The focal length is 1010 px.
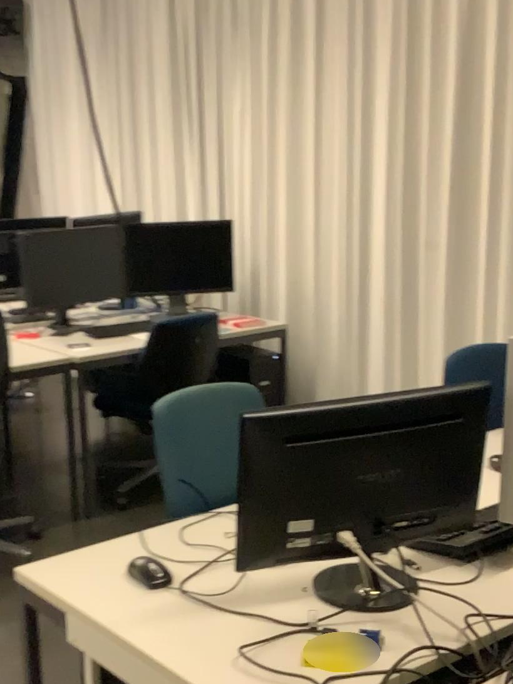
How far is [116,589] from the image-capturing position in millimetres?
1892

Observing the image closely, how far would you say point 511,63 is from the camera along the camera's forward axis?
4031 millimetres

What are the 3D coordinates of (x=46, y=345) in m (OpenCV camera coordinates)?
(-0.91, 0.01, 4.34)

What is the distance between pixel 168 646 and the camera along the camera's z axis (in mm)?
1678

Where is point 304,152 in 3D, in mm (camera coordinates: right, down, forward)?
(231, -910, 4920)

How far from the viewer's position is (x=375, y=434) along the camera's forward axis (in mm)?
1806

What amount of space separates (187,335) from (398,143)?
127 cm

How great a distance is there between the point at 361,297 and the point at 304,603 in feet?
10.3

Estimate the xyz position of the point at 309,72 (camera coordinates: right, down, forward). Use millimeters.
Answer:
(247, -1262, 4820)

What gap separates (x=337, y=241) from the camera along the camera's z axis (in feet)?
15.9

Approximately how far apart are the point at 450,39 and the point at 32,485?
258 cm

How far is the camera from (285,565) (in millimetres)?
1925

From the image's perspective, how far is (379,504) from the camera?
1.85 metres

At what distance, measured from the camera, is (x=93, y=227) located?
500cm

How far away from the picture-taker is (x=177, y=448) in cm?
260
